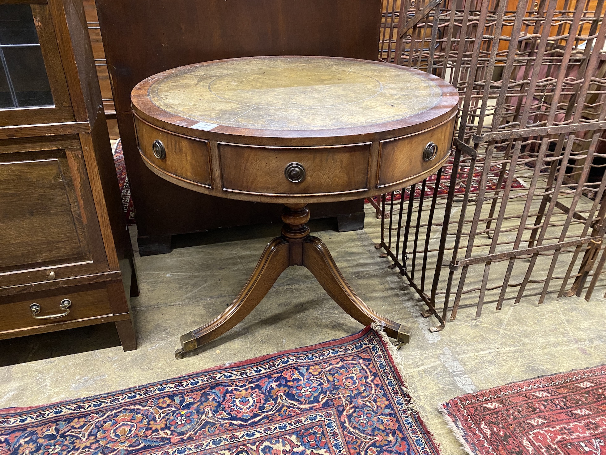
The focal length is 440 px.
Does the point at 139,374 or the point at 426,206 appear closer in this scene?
the point at 139,374

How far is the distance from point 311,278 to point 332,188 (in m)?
0.99

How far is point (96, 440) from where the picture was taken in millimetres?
1308

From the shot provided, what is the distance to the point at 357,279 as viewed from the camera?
204 centimetres

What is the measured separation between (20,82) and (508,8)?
15.8 ft

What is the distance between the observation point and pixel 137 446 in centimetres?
129

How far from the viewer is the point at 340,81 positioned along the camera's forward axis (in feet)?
4.81

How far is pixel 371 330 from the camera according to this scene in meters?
1.68

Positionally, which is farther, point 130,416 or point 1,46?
point 130,416

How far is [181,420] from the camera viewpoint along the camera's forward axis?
4.49 ft

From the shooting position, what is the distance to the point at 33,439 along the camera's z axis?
1303 mm

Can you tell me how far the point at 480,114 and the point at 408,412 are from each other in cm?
101

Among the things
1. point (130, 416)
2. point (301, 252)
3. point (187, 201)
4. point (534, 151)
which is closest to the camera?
point (130, 416)

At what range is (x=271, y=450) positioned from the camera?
4.19ft

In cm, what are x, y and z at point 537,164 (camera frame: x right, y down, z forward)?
(85, -23, 158)

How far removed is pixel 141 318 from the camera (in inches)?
70.5

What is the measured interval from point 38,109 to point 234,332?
1020 millimetres

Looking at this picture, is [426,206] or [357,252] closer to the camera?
[357,252]

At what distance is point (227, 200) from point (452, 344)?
49.1 inches

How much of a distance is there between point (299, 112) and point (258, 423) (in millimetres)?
945

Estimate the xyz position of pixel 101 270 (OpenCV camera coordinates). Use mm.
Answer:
(-677, 144, 1470)

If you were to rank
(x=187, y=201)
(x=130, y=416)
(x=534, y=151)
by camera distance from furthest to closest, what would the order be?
1. (x=534, y=151)
2. (x=187, y=201)
3. (x=130, y=416)

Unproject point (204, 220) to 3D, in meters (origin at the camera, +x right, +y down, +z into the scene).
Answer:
(-0.51, -0.03, 2.23)
